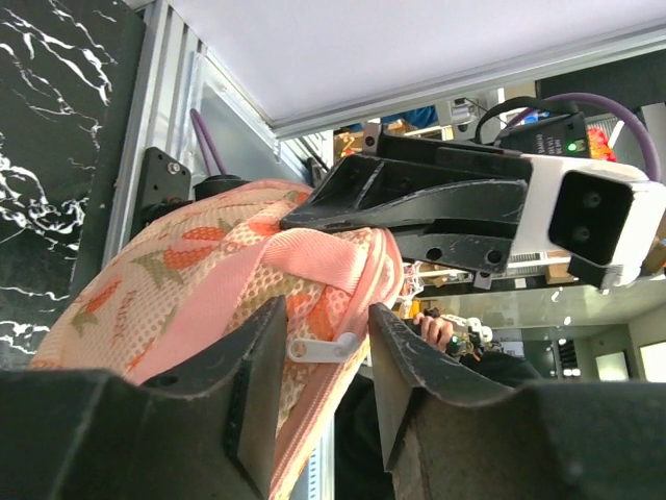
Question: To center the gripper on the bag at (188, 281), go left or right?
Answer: left

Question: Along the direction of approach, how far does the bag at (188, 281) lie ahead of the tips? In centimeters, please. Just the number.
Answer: 0.9

